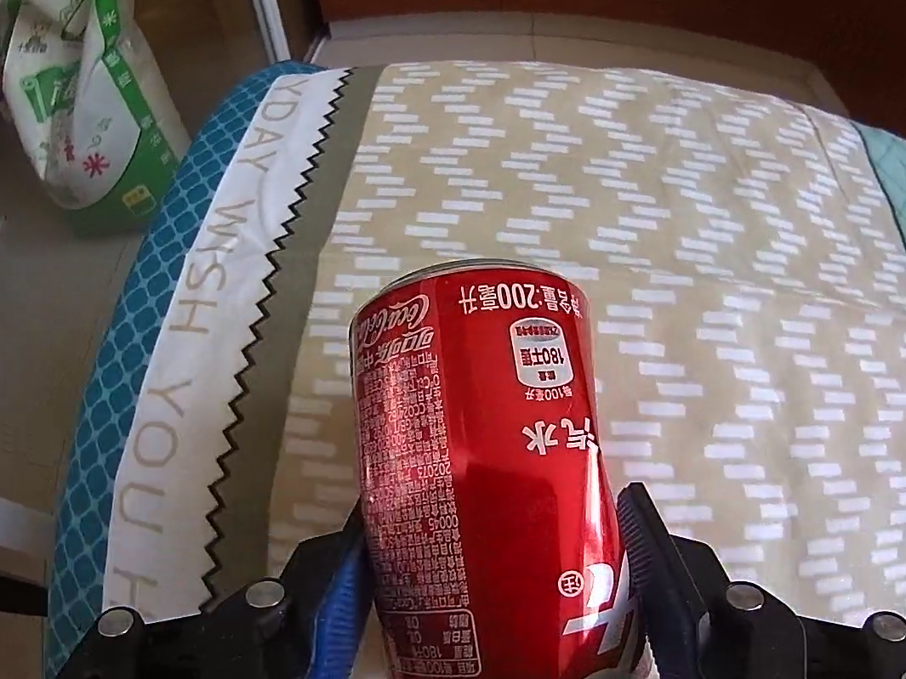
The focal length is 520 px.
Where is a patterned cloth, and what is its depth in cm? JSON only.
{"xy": [821, 380], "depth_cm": 16.6}
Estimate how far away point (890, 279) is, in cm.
18.9
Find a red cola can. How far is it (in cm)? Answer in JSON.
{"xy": [504, 602], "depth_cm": 7.6}
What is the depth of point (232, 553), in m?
0.135
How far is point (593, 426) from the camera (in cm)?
9.2
